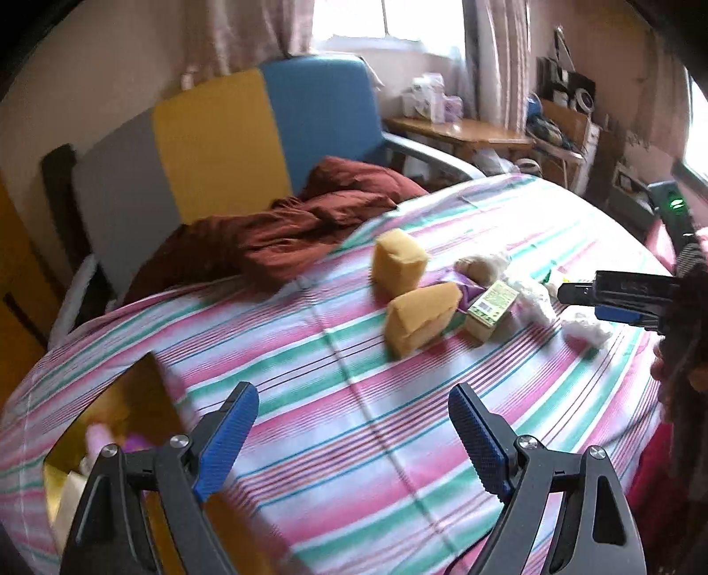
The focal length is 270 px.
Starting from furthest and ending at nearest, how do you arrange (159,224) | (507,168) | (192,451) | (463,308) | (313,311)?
(507,168), (159,224), (313,311), (463,308), (192,451)

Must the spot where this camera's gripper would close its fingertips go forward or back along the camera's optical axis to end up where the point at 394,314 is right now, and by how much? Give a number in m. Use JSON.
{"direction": "forward", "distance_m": 0.097}

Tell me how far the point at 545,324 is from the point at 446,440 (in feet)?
0.579

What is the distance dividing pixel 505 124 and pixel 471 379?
1.582m

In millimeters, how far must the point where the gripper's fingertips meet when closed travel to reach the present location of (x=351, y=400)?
110

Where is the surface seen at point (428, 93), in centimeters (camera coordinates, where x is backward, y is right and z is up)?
(-87.4, 33.1, 94.5)

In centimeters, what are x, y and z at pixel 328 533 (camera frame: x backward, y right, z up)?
(-15.2, -1.8, -16.7)

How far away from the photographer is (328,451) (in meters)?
0.200

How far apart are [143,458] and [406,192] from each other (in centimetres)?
64.3

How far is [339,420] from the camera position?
8.58 inches

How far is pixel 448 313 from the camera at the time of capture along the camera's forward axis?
0.786 feet

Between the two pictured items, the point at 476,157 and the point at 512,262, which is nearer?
the point at 512,262

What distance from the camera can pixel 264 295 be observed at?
0.330 meters

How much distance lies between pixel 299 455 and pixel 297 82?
969 millimetres

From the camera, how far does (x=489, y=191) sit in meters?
0.493

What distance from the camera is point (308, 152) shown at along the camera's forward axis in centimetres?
77.2

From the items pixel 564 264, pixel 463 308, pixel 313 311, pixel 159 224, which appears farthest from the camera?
pixel 159 224

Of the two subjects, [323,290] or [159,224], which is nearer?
[323,290]

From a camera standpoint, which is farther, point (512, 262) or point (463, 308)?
point (512, 262)

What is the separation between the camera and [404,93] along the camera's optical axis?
101.5 cm

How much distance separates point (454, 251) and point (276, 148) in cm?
67.7

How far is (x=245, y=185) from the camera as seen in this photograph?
0.747 m

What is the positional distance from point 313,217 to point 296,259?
0.086 metres

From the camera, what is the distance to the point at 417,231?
402 mm

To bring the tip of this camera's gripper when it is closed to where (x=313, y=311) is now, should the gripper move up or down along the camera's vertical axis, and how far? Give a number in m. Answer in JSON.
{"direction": "up", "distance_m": 0.033}

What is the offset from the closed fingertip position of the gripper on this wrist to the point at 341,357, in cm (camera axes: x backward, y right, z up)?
(-13.2, -1.0, -1.1)

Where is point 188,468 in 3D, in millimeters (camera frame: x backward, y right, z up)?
(-60, -49, -47)
